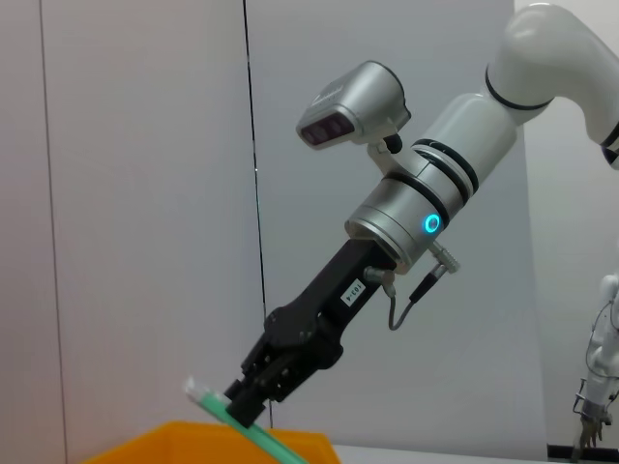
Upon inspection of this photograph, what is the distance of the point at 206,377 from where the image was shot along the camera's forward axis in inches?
30.95

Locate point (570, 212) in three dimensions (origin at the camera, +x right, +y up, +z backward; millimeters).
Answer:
(1069, 90, -2378)

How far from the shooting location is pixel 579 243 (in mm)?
2368

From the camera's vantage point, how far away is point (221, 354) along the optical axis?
82.3cm

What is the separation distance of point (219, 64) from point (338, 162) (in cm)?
22.6

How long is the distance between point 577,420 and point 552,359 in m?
0.27

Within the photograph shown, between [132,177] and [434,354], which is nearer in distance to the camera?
[132,177]

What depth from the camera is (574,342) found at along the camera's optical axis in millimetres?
2387

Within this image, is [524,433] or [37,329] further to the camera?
[524,433]

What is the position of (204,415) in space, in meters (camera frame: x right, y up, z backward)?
(-0.129, -0.237, -0.775)

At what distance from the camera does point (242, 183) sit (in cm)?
90.1

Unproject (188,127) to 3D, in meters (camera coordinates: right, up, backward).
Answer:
(-0.151, 0.141, -0.776)

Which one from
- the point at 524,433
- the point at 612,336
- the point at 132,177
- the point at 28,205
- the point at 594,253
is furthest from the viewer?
the point at 594,253

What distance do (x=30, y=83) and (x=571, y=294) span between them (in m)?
2.30

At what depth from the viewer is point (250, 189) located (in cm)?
92.6

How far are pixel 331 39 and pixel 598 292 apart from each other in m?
1.92

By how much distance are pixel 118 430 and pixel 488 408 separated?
1.613 feet

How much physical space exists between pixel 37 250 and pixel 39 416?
0.15 m

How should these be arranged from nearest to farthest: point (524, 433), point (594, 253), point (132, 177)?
point (132, 177), point (524, 433), point (594, 253)

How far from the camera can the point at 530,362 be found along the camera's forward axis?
0.80m

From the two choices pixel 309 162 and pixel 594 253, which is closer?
pixel 309 162

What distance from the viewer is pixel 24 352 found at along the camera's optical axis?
53.0cm

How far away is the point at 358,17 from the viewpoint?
0.88 m
